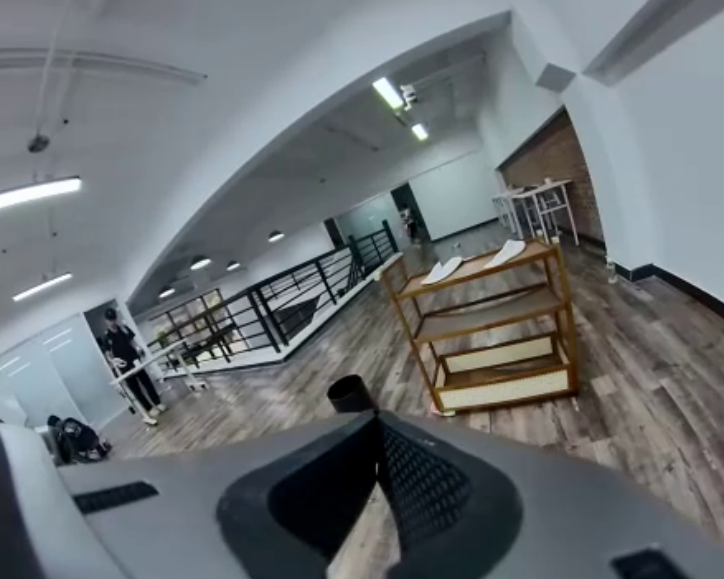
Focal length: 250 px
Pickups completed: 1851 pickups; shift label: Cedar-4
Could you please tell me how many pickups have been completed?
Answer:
1851 pickups have been completed.
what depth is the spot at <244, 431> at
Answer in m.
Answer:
~1.75 m
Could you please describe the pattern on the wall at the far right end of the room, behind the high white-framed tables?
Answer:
Brown brickwork
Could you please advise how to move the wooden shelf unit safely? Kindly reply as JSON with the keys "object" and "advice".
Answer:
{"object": "wooden shelf unit", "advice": "Take the loose items off the top first, then hold the frame firmly on both sides and move it slowly, keeping it upright."}
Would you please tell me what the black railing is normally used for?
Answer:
Preventing falls from the edge
